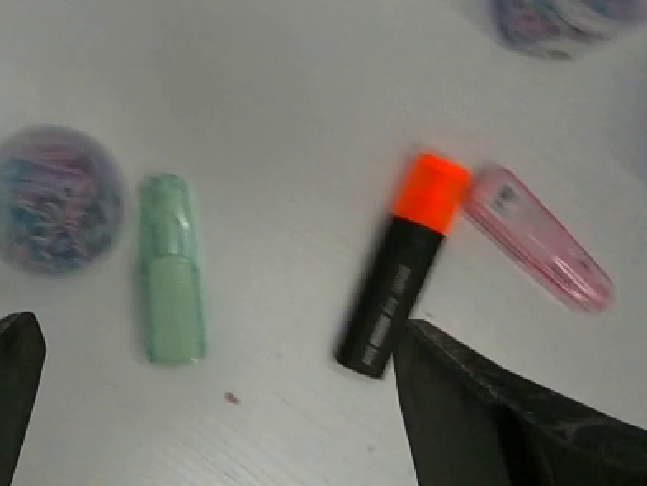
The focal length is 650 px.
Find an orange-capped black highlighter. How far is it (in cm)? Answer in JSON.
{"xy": [436, 182], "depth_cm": 29.3}
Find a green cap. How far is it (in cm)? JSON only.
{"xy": [175, 336], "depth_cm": 28.7}
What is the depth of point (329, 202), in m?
0.30
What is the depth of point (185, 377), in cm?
30.0
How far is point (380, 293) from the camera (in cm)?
29.3
